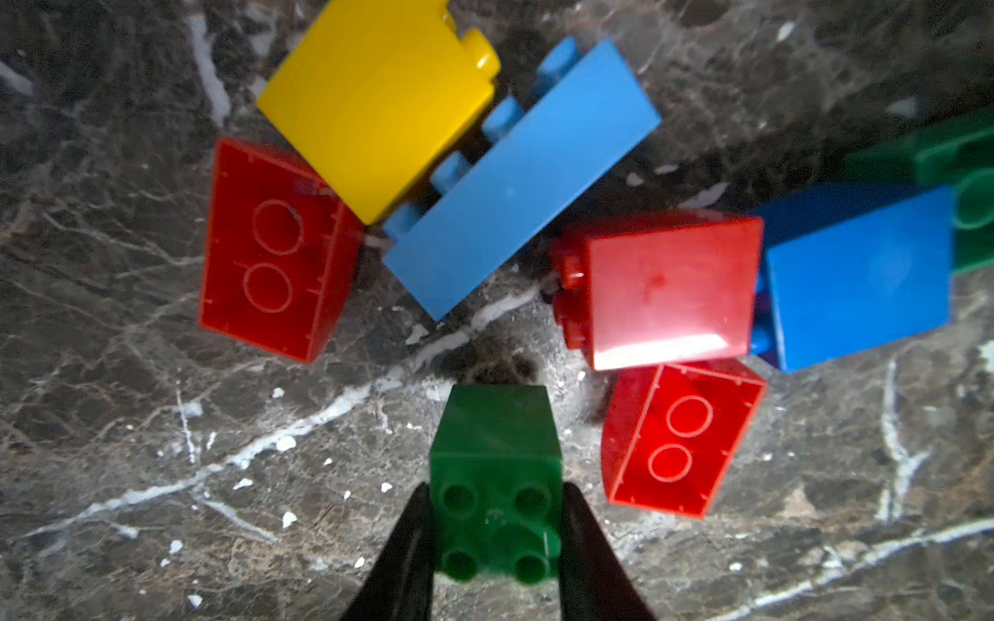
Relative to the camera, the blue brick at column 557, row 145 sits at a depth of 0.07 m.
Relative to the camera, the small square green plastic brick at column 495, row 447 sits at a depth of 0.08 m.
The z-distance from the camera to the yellow brick at column 381, row 89 is 0.07 m.
Going straight from the small square green plastic brick at column 495, row 447 to the blue brick at column 557, row 145 covers 0.06 m.
